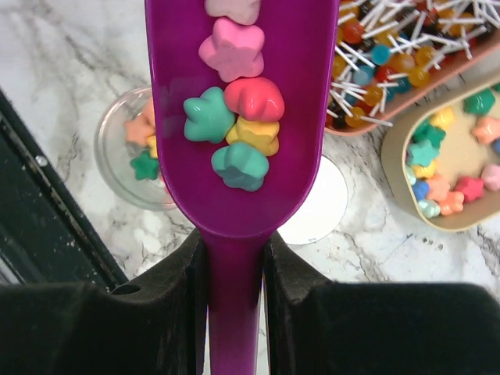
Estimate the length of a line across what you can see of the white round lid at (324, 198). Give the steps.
Physical size ~ 7.4 cm
Edge pixels: (297, 244), (341, 171)
Size in the image = sqrt((341 - 297)**2 + (244 - 171)**2) = 85 px
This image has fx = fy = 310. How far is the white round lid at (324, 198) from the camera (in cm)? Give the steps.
Depth = focal length * physical size / size in the image = 310 * 7.4 / 85 = 27.0 cm
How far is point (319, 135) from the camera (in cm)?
10.7
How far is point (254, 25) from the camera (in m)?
0.109
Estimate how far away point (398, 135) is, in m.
0.236
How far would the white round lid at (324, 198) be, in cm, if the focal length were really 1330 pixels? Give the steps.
Depth = focal length * physical size / size in the image = 1330 * 7.4 / 85 = 115.8 cm
